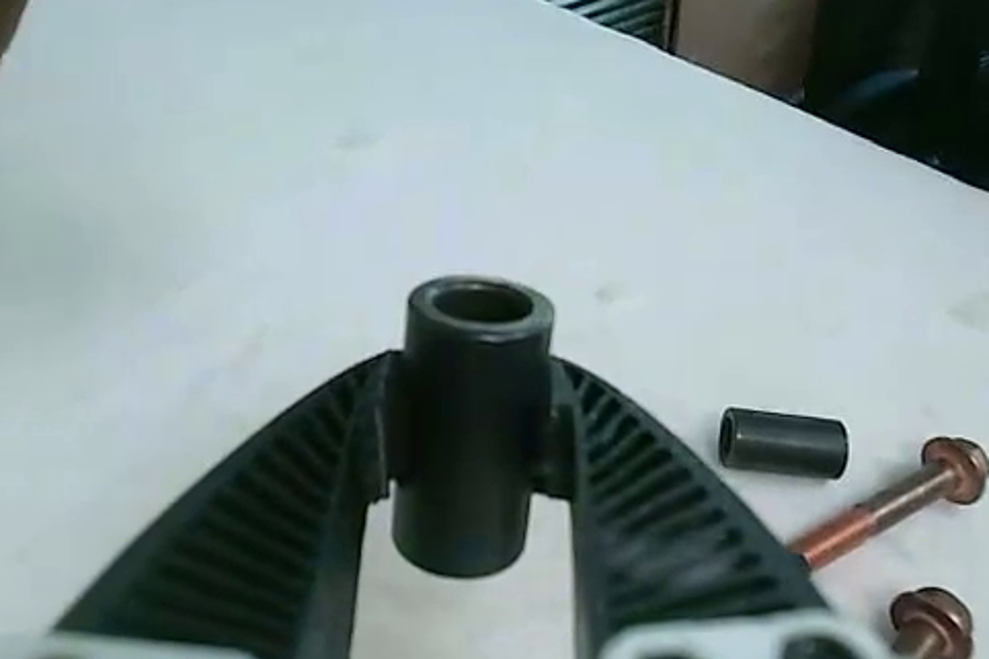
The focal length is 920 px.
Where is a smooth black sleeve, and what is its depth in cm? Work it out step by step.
Pixel: (466, 434)
Opposite edges: (460, 574), (480, 277)
Span in the image = √((480 - 460)² + (574 - 277)²) = 298 px
Actual span ≈ 3.9 cm
Depth = focal length × actual span / span in the image = 920 × 3.9 / 298 = 12.0 cm
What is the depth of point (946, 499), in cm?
28.3
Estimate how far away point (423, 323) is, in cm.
10.9
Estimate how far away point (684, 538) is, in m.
0.09
